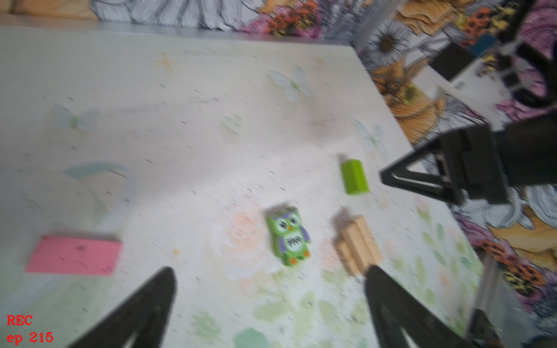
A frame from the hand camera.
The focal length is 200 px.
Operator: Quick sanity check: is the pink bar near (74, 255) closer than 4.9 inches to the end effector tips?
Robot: no
